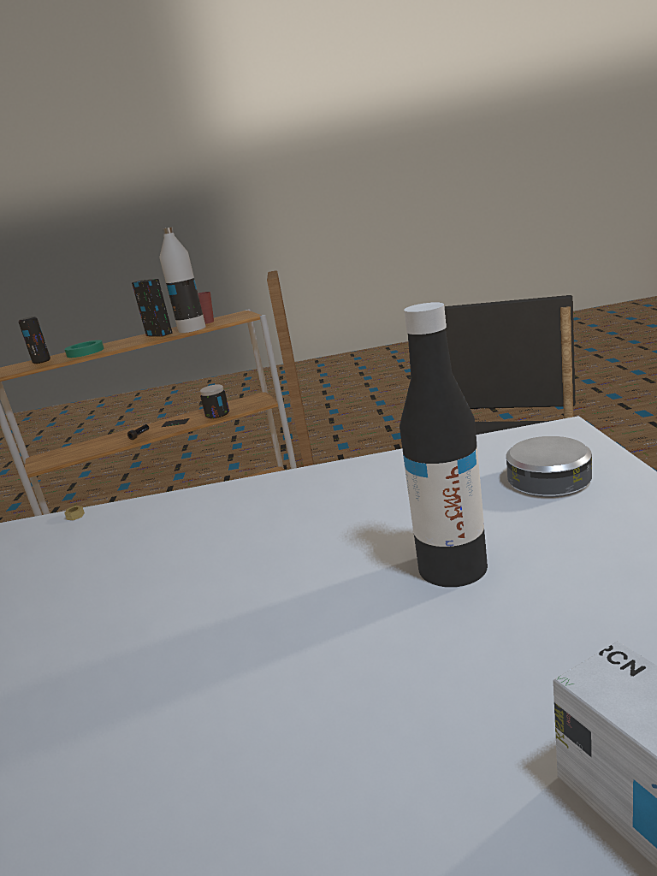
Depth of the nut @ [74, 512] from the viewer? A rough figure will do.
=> 781 mm
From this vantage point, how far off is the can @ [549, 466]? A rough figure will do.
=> 630 mm
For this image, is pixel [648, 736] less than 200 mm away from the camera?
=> no
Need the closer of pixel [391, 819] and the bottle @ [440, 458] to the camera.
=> pixel [391, 819]
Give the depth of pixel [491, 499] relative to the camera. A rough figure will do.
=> 659 mm
